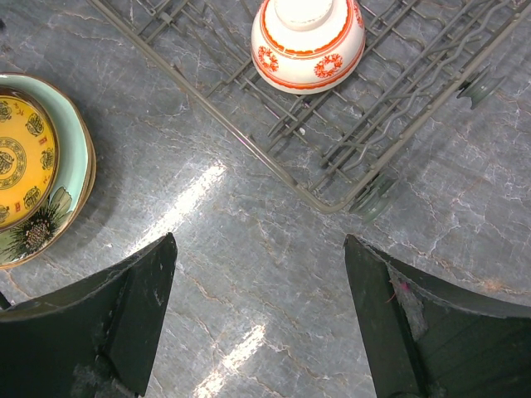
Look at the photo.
if the hand moves 32 cm straight ahead, does it still fall short of the red-and-white patterned bowl at (309, 41) Answer: Nope
how much further does the gripper need to advance to be level with the dish rack at (328, 143) Answer: About 17.5 cm
left or right of the jaws: the red-and-white patterned bowl at (309, 41) Answer: Right
Tell me if the tool tip is pointed at the dish rack at (328, 143) with no more than 5 cm of miss. Answer: Nope
Where's the cream floral plate at (25, 240) relative to the claw, left or right? Answer: Left
Compute the lateral displacement of the small yellow dark-patterned plate at (28, 137) from the center of the fingertips. Answer: Left: 24.1 cm
